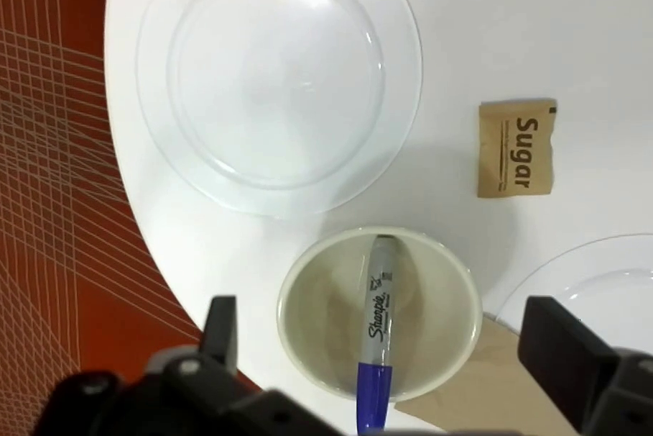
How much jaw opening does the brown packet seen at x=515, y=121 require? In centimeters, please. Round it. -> Something like 4cm.
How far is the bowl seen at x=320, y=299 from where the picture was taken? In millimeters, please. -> Its depth is about 384mm.
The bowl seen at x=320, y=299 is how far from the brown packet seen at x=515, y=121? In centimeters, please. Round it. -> About 17cm.
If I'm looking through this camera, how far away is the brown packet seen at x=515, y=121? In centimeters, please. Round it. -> Looks like 34cm.
